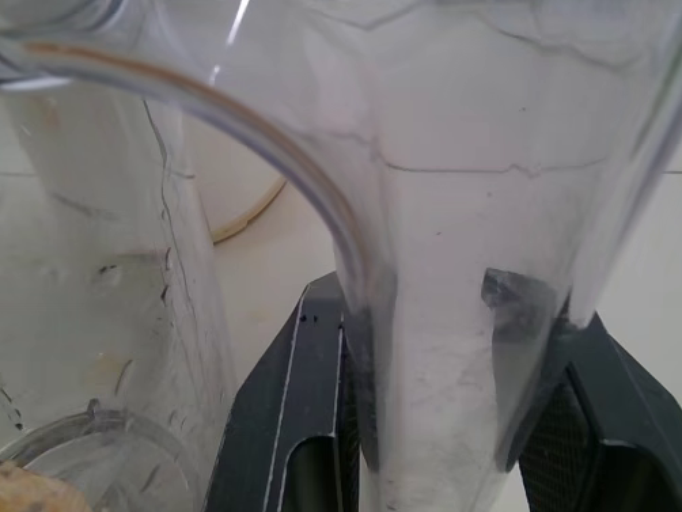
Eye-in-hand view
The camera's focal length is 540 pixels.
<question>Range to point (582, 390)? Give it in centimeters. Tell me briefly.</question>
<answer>Estimated at 6.5 centimetres.</answer>
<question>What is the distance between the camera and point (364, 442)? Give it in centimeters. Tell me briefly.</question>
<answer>Estimated at 7.2 centimetres.</answer>
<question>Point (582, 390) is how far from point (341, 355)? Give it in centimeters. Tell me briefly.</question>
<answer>About 2.9 centimetres, straight-line.</answer>
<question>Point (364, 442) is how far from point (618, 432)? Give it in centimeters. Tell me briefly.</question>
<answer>It's about 3.1 centimetres.</answer>
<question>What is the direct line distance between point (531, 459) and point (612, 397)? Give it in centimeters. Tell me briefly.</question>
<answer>About 1.6 centimetres apart.</answer>
